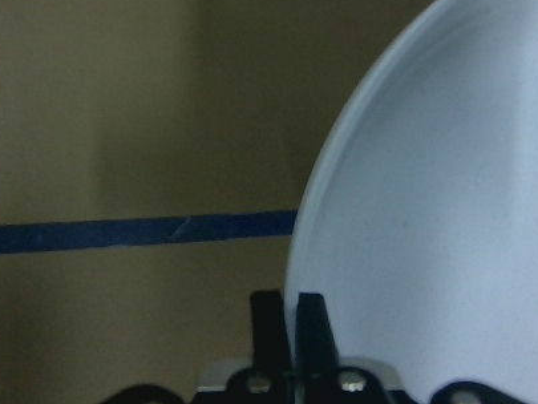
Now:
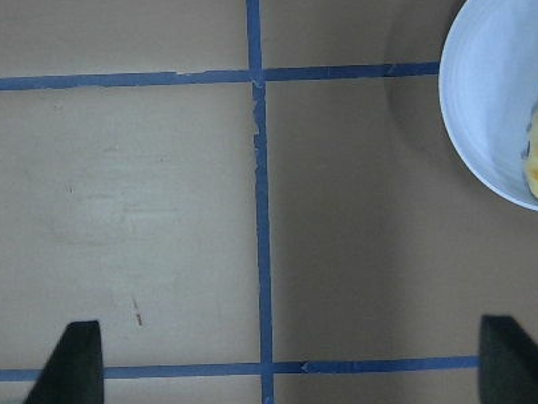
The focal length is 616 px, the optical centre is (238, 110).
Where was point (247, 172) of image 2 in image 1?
out of view
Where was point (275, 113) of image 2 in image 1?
out of view
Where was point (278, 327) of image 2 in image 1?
out of view
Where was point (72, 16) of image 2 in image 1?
out of view
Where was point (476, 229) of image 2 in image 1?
out of view
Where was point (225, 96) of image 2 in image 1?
out of view
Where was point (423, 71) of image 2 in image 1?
[246, 230]
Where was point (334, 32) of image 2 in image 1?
[55, 148]
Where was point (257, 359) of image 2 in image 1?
out of view
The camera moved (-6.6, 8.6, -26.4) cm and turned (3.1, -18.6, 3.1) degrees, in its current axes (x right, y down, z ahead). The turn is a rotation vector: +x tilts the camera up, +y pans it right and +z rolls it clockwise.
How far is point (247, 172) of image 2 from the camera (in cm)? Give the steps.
In image 1: out of view, so can't triangulate
Depth ≈ 48.9 cm
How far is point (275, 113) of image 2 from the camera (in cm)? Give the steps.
In image 1: out of view, so can't triangulate
Depth ≈ 48.4 cm
